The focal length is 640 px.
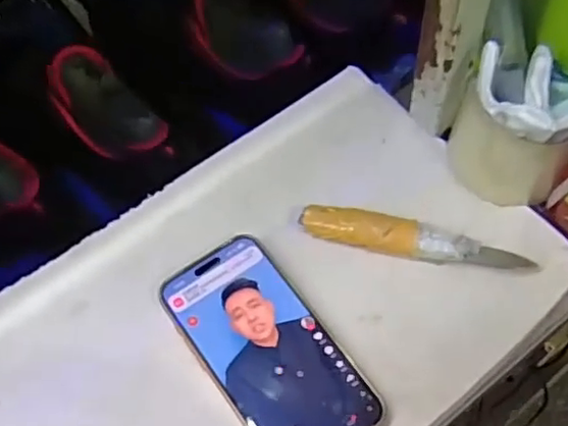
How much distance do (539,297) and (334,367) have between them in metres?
0.154

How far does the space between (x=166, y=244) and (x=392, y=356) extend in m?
0.182

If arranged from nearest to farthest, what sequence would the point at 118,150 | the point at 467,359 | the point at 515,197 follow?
the point at 467,359
the point at 515,197
the point at 118,150

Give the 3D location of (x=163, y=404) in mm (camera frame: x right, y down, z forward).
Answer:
(-77, 124, 408)

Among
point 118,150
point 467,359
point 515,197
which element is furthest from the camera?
point 118,150

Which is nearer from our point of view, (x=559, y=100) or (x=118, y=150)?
(x=559, y=100)

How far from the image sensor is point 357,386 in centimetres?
39.8

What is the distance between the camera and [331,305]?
0.441m

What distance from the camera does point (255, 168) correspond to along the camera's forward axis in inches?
19.64

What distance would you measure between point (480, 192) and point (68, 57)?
1.112 ft

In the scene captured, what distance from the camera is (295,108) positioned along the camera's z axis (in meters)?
0.532

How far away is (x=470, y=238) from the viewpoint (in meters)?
0.444

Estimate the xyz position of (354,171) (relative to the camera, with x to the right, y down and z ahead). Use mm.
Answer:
(55, -30, 497)

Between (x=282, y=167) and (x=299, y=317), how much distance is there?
0.417 ft

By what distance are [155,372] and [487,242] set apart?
0.248 meters

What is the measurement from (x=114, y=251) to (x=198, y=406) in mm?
138

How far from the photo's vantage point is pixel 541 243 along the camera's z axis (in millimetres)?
455

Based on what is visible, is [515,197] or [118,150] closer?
[515,197]

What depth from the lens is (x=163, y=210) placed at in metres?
0.492

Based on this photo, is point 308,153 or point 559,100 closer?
point 559,100

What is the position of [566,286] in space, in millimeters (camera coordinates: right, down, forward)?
(201, 53, 434)

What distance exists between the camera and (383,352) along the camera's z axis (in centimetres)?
42.3

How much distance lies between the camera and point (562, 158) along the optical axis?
1.474 feet
